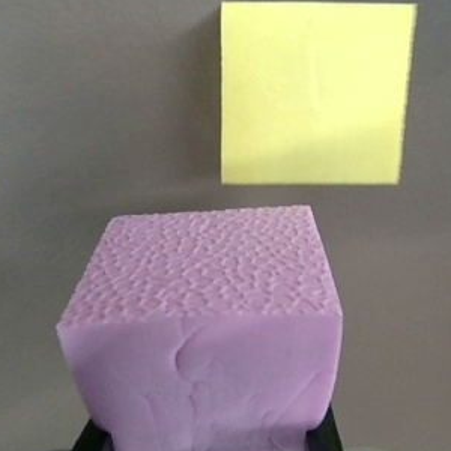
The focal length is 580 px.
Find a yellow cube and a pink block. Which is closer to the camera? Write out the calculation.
Yellow cube: at (314, 71), depth ≈ 18.5 cm
Pink block: at (200, 326), depth ≈ 12.2 cm
Depths: 12.2 < 18.5
Closer: pink block
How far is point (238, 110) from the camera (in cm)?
18.8
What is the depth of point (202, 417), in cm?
13.2
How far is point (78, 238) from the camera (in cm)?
26.8
